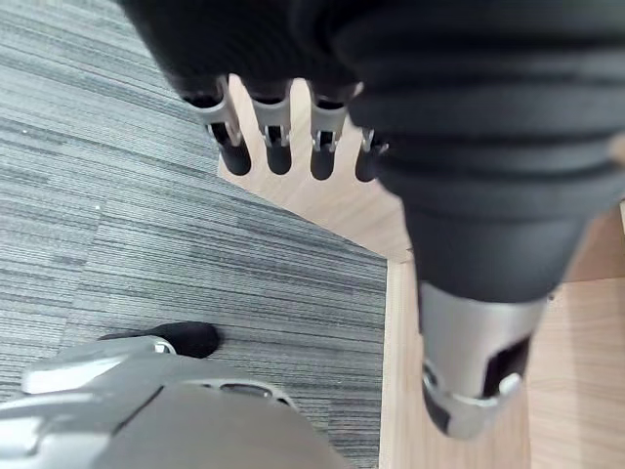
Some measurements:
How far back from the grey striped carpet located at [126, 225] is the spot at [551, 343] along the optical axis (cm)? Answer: 12.0 cm
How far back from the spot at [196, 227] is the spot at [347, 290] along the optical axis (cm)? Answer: 8.7 cm
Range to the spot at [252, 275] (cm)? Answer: 59.1 cm
